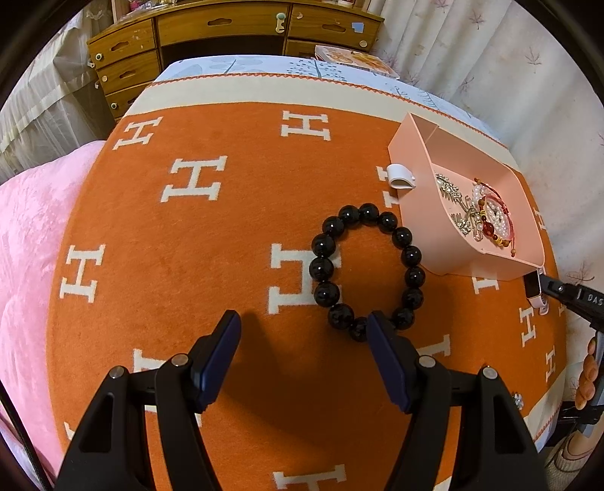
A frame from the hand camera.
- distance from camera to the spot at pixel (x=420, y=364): 6.9 centimetres
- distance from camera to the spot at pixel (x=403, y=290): 15.2 centimetres
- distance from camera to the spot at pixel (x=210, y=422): 10.4 centimetres
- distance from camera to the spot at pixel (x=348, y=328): 13.4 centimetres
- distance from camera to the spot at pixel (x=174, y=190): 15.3 centimetres
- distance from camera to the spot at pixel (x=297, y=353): 12.8 centimetres
